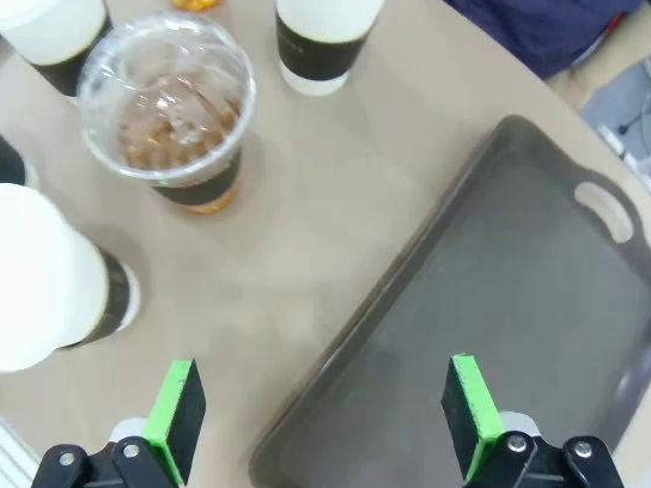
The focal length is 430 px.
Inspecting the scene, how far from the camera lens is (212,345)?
32.1 cm

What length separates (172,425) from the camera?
10.0 centimetres

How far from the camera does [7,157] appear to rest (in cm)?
26.0

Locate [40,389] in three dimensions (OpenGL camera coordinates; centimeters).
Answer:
(-24.1, -12.2, -29.5)

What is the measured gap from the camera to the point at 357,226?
0.35 metres

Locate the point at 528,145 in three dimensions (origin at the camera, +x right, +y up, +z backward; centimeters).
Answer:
(18.9, 9.3, -36.8)

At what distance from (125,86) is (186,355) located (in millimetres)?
213

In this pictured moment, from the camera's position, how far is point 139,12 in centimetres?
35.7

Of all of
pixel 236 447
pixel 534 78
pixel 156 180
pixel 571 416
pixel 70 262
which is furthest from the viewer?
pixel 534 78

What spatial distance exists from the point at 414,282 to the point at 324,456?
6.20 inches

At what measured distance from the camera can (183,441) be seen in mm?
105

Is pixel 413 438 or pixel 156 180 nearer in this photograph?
pixel 156 180

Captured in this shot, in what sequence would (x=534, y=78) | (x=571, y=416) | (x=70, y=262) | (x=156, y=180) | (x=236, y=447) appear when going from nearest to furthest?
(x=70, y=262) < (x=156, y=180) < (x=236, y=447) < (x=571, y=416) < (x=534, y=78)

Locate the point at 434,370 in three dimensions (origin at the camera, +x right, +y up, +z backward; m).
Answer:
(0.089, -0.103, -0.336)

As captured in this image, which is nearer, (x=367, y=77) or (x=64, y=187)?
(x=64, y=187)

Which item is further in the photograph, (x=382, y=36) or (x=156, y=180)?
(x=382, y=36)

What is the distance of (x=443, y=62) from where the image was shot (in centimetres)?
38.7

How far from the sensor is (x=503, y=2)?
1.325 ft

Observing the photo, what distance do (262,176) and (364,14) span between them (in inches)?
5.99

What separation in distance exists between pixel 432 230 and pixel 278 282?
0.13 meters

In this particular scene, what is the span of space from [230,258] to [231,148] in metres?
0.14

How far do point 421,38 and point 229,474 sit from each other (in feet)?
1.41

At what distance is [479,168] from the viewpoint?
1.157ft
